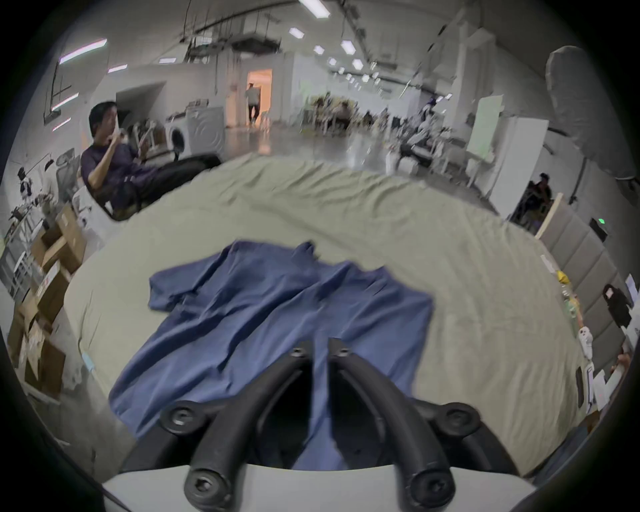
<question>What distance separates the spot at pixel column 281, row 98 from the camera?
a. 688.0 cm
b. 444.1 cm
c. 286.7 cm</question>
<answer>b</answer>
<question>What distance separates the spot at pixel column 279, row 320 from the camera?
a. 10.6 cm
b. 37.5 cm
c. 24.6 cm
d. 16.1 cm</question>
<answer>c</answer>
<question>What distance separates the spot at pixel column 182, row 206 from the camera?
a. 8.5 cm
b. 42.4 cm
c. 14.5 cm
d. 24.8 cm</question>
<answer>b</answer>
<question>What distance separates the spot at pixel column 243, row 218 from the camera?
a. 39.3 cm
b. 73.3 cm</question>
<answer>a</answer>
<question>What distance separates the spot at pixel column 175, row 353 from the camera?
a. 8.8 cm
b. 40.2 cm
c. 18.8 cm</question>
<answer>c</answer>
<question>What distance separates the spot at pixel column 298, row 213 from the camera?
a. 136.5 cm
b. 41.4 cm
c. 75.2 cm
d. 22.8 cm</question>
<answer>b</answer>
